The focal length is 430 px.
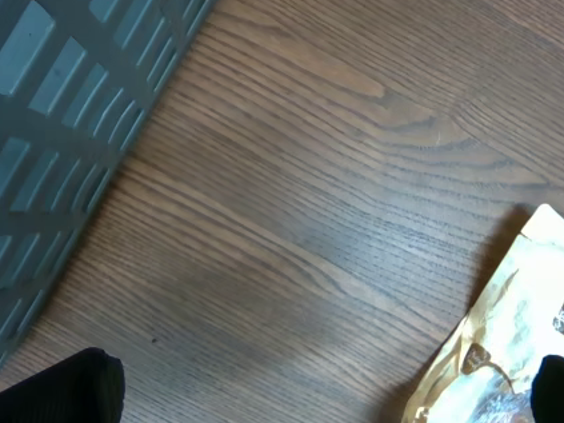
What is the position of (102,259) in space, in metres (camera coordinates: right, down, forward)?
(-0.113, 0.031, 0.286)

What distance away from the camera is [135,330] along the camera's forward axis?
0.931 ft

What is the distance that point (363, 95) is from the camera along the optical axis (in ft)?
0.95

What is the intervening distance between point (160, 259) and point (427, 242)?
176 millimetres

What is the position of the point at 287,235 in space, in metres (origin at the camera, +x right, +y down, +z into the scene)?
(0.004, 0.016, 0.286)

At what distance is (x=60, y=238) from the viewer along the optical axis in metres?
0.25

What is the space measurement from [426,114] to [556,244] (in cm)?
12.0

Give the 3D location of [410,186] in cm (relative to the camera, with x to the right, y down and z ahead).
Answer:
(8.7, -1.7, 28.6)

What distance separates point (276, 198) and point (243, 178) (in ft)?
0.08

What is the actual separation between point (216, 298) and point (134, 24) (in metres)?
0.17

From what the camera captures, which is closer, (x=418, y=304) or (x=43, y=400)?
(x=43, y=400)

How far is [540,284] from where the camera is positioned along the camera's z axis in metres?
0.25

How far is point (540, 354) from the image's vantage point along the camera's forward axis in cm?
24.6

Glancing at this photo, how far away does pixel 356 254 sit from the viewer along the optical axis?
28.5cm

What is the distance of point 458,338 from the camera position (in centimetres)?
27.7

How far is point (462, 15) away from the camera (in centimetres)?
29.1

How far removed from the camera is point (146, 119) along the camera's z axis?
0.27 meters

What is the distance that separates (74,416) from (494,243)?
0.893ft

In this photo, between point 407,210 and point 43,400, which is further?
point 407,210

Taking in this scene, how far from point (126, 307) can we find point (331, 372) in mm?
139
